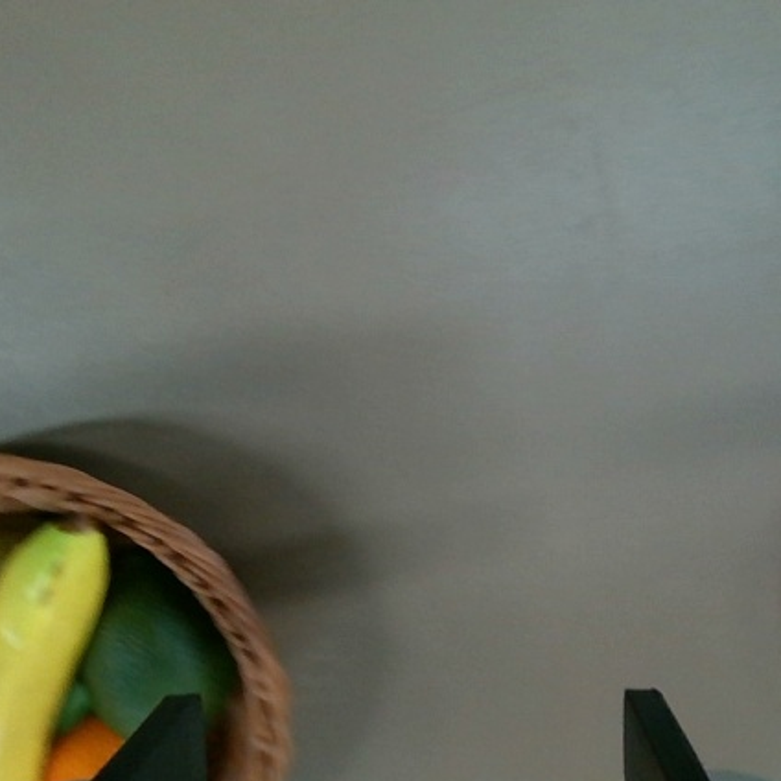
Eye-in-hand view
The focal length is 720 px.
Does the green fruit at [155, 645] fall outside a 260 mm radius around the gripper's fingertips? Nope.
From the gripper's fingertips, is the banana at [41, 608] at most 110 mm away in a straight line? Nope.
